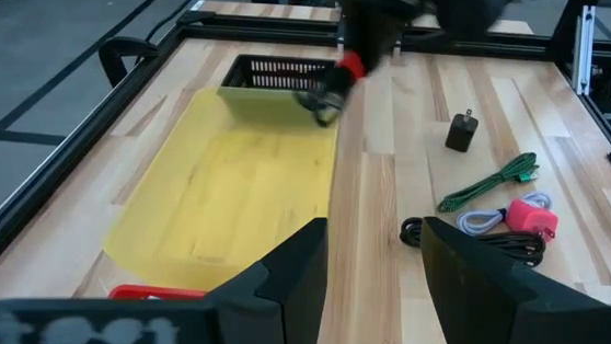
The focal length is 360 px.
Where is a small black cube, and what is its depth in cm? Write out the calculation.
Position in the image: (464, 125)
Opposite edges: (456, 149), (469, 109)
Span in the image = sqrt((469 - 456)**2 + (149 - 109)**2) = 42 px
Real span ~ 5.5 cm
Depth = focal length * real span / span in the image = 360 * 5.5 / 42 = 47.1 cm
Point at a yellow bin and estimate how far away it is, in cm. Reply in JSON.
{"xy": [232, 190], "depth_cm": 42.6}
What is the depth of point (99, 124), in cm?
48.4
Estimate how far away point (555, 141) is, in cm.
51.4
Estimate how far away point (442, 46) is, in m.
0.68
